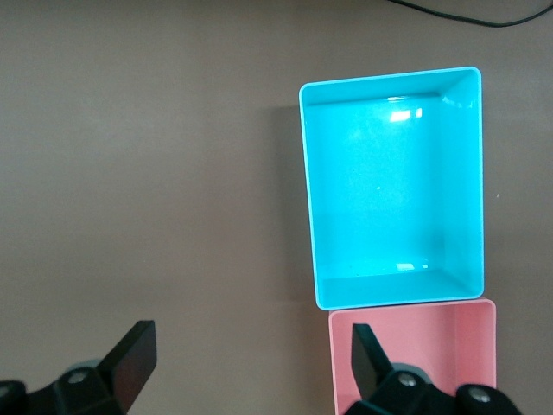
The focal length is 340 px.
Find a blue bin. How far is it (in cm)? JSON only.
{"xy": [392, 142], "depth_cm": 54.1}
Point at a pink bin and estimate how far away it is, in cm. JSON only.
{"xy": [446, 339], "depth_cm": 58.2}
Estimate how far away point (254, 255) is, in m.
0.578
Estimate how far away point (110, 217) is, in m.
0.578
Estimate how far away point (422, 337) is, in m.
0.584
